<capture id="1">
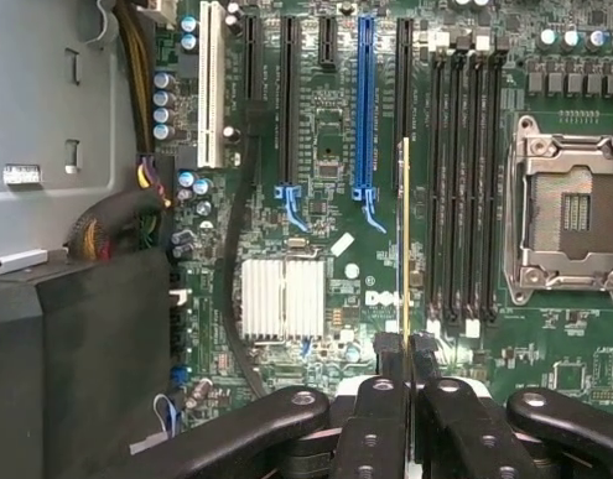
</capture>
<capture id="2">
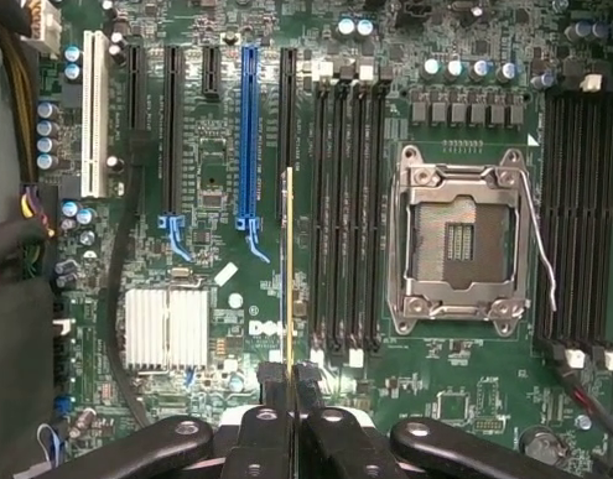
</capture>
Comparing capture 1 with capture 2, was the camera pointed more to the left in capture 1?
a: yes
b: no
a
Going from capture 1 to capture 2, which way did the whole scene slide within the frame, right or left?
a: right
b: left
b
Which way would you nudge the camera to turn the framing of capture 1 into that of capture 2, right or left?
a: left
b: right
b
